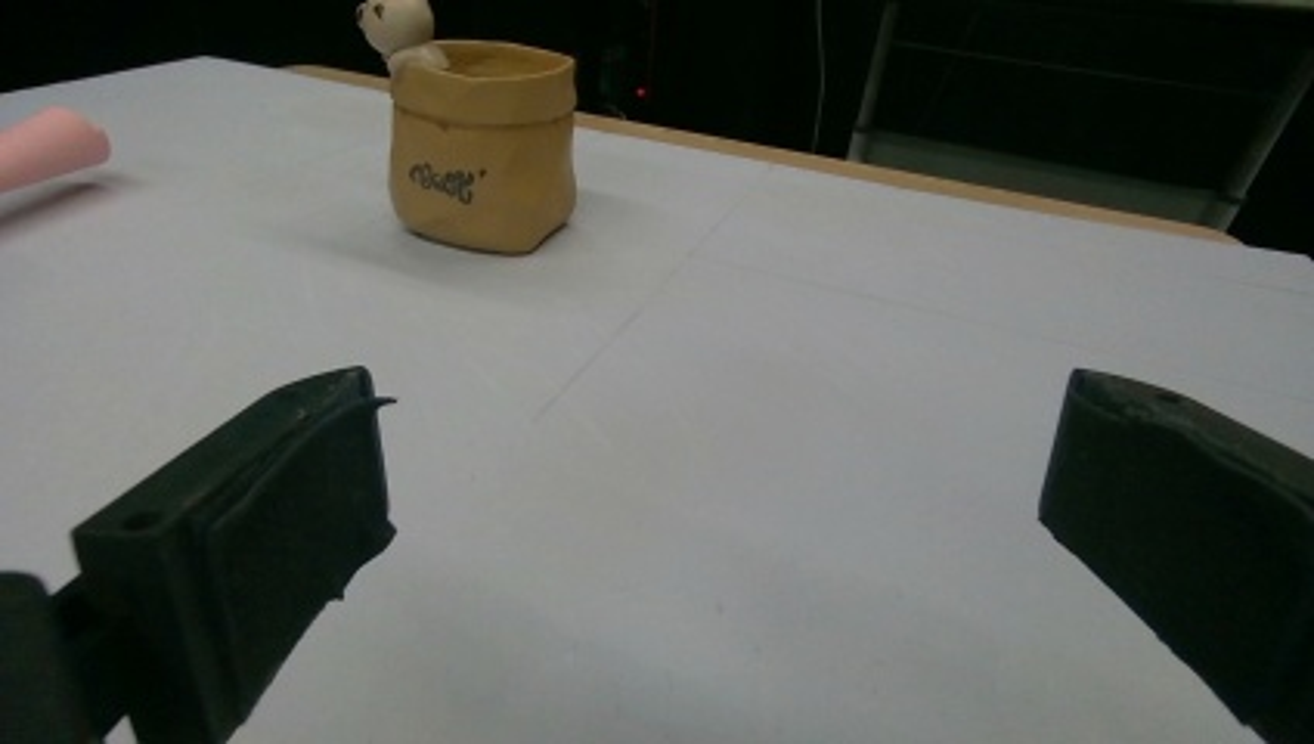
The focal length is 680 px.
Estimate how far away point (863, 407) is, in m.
0.228
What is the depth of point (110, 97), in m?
0.463
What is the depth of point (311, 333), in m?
0.246
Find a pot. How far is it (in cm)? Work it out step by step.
Pixel: (478, 147)
Edges: (392, 127), (571, 127)
Apparent size = 571 - 392 = 179 px
Physical size ≈ 7.6 cm
Distance from the camera = focal length × physical size / apparent size = 680 × 7.6 / 179 = 28.9 cm
